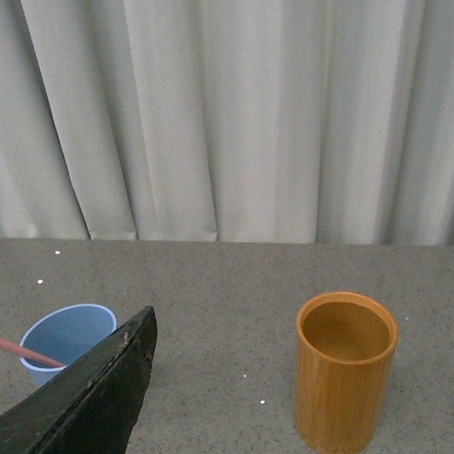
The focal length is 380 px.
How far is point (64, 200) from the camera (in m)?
0.630
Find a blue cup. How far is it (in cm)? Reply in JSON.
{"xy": [67, 333], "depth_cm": 34.4}
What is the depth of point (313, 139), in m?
0.576
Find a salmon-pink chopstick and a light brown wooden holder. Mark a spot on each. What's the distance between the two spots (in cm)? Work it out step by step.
Salmon-pink chopstick: at (21, 352), depth ≈ 29.1 cm
Light brown wooden holder: at (346, 331), depth ≈ 34.6 cm
Difference in the image plane ≈ 26.4 cm
Depth difference = 34.6 - 29.1 = 5.5 cm
Distance = √(difference in the image plane² + depth difference²) = √(26.4² + 5.5²) = 27.0 cm
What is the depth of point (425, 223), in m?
0.658
